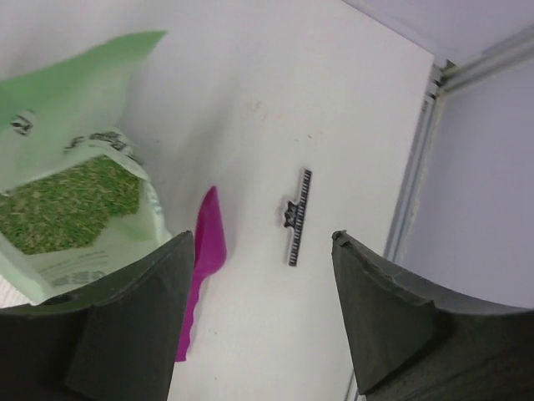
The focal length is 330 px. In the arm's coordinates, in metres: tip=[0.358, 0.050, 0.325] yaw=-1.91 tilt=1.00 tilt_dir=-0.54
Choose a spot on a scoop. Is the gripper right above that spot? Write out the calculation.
Scoop: pixel (210, 246)
Spot straight below the gripper: (202, 233)
Offset right in the picture ≈ 0.011 m
Offset up in the picture ≈ -0.015 m
Picture right, in the arm's axes = (cos(yaw), sin(yaw)) = (cos(-1.91), sin(-1.91)) = (-0.333, -0.943)
Picture up, in the arm's axes = (-sin(yaw), cos(yaw)) = (0.943, -0.333)
Move = offset right × picture right + offset up × picture up = 0.011 × (-0.333, -0.943) + (-0.015) × (0.943, -0.333) = (-0.018, -0.005) m
Goal = tip + move = (0.358, 0.050) + (-0.018, -0.005) = (0.340, 0.045) m
Distance to move = √((-0.018)² + (-0.005)²) = 0.019 m
Lined up (within 0.02 m)? 0.019 < 0.02, so yes
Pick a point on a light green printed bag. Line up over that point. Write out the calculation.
Light green printed bag: pixel (82, 216)
Spot straight below the gripper: (202, 233)
Offset right in the picture ≈ -0.133 m
Offset up in the picture ≈ 0.020 m
Picture right, in the arm's axes = (cos(yaw), sin(yaw)) = (cos(-1.91), sin(-1.91)) = (-0.333, -0.943)
Picture up, in the arm's axes = (-sin(yaw), cos(yaw)) = (0.943, -0.333)
Move = offset right × picture right + offset up × picture up = -0.133 × (-0.333, -0.943) + 0.020 × (0.943, -0.333) = (0.063, 0.119) m
Goal = tip + move = (0.358, 0.050) + (0.063, 0.119) = (0.421, 0.169) m
Distance to move = √(0.063² + 0.119²) = 0.135 m
Already lined up (within 0.02 m)? 0.135 ≥ 0.02, so no
